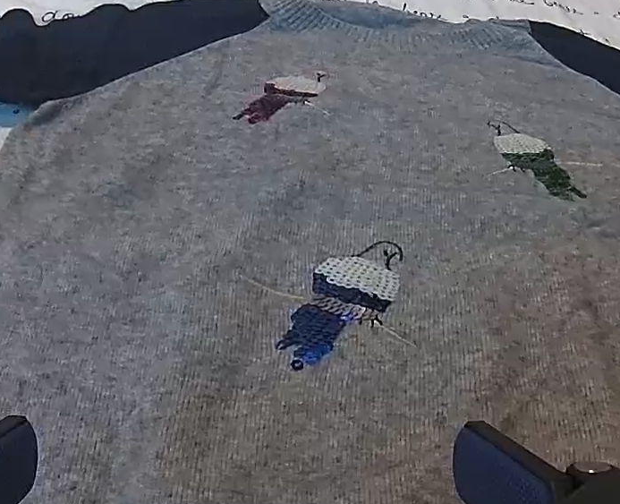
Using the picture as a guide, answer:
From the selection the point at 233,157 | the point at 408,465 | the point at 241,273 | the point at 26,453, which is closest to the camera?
the point at 26,453

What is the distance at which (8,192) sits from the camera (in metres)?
0.320

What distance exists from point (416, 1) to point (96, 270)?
1.363ft

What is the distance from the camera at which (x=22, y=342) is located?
0.260m

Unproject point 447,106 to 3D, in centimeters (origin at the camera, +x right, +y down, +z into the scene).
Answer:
(8.8, -9.2, 41.2)

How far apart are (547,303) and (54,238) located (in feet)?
0.770

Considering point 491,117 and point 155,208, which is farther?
point 491,117

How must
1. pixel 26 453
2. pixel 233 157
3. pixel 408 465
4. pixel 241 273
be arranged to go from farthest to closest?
1. pixel 233 157
2. pixel 241 273
3. pixel 408 465
4. pixel 26 453

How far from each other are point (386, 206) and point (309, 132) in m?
0.071

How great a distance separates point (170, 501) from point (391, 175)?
20.7 cm

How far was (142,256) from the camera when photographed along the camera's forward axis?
303 mm

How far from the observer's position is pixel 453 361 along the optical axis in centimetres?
26.7

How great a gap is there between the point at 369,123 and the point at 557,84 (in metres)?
0.159

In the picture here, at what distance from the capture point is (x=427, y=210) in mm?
339

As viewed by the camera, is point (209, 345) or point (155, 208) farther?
point (155, 208)

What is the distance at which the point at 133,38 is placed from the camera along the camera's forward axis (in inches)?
17.94

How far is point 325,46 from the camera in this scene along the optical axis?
18.24 inches

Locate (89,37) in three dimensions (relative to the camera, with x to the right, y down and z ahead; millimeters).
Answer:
(-158, -158, 451)

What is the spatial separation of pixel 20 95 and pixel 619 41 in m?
0.503

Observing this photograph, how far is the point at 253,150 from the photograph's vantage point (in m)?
0.363

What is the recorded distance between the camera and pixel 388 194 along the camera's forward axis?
344mm

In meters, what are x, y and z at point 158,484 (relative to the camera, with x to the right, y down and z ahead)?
(-0.052, 0.081, 0.219)

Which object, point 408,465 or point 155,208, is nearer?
point 408,465
